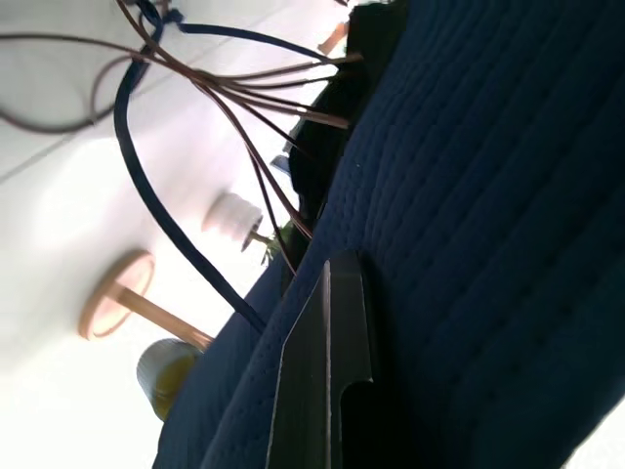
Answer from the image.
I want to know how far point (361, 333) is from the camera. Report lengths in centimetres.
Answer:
about 6.7 cm
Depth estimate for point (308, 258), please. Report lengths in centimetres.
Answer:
about 12.4 cm
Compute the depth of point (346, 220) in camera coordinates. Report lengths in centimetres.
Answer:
about 11.2 cm
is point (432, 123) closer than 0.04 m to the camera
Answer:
nope
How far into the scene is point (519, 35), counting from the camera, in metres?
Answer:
about 0.080 m
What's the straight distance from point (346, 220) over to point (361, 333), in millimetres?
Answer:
about 50 mm
